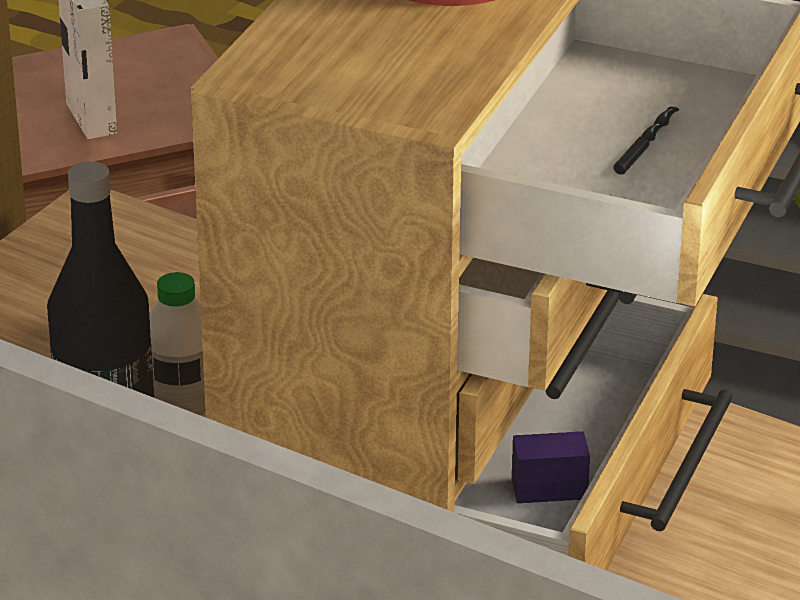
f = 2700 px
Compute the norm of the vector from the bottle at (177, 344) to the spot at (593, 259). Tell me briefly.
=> Just about 1.8 ft.
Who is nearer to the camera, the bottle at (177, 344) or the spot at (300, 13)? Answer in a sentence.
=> That's the spot at (300, 13).
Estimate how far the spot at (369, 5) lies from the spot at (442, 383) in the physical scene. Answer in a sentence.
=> They're about 0.9 ft apart.
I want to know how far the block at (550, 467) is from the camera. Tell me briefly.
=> About 6.4 ft.
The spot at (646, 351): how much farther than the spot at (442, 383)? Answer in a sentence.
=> That's about 1.1 ft.
